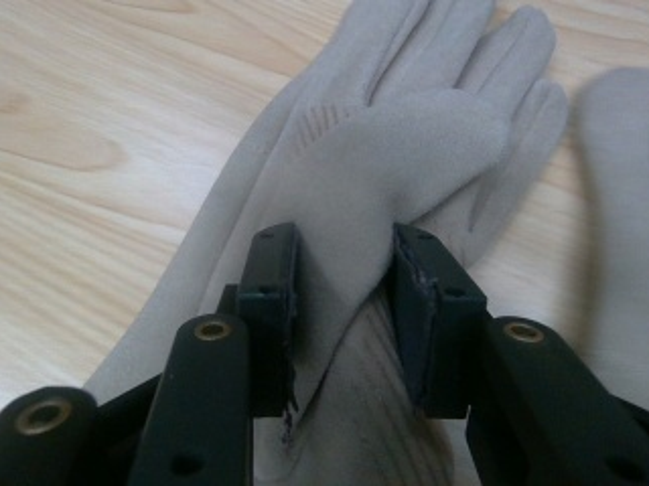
Of the beige glove at column 396, row 132 and the surface at column 270, row 343, which one is farther from the camera?
[A] the beige glove at column 396, row 132
[B] the surface at column 270, row 343
A

Of the surface at column 132, row 21 and the surface at column 495, row 114, which has the smaller depth?
[A] the surface at column 495, row 114
[B] the surface at column 132, row 21
A

What is the distance between the camera and the surface at column 433, row 462?
[A] 0.043 m
[B] 0.085 m
B

